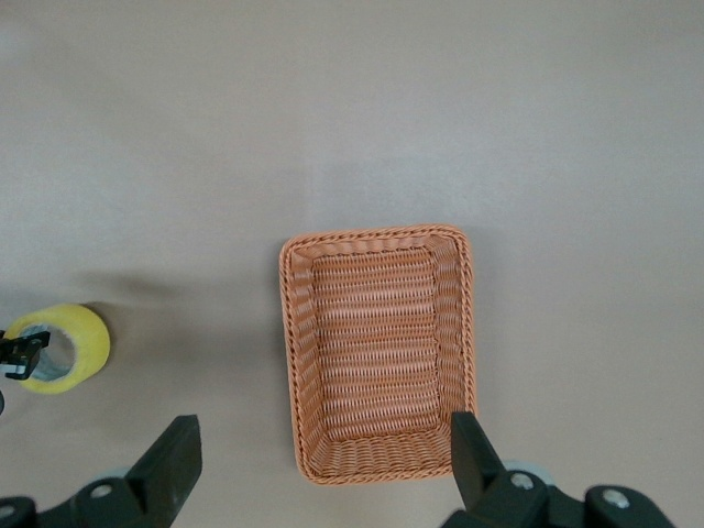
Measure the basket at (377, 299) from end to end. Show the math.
Physical size ~ 33.1 cm
Edges: (372, 230), (391, 479)
Size in pixels = sqrt((391 - 372)**2 + (479 - 230)**2) = 250 px
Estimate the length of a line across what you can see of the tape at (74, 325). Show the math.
Physical size ~ 10.4 cm
Edges: (48, 308), (73, 386)
Size in pixels = sqrt((73 - 48)**2 + (386 - 308)**2) = 82 px
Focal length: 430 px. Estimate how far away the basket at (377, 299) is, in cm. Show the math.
Depth = focal length * physical size / size in pixels = 430 * 33.1 / 250 = 56.9 cm
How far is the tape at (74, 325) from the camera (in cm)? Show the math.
Depth = focal length * physical size / size in pixels = 430 * 10.4 / 82 = 54.5 cm
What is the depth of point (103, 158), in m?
0.578
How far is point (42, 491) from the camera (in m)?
0.619
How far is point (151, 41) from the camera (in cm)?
56.4
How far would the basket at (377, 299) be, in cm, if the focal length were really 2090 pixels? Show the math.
Depth = focal length * physical size / size in pixels = 2090 * 33.1 / 250 = 276.7 cm
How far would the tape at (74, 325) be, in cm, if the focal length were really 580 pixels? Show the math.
Depth = focal length * physical size / size in pixels = 580 * 10.4 / 82 = 73.6 cm
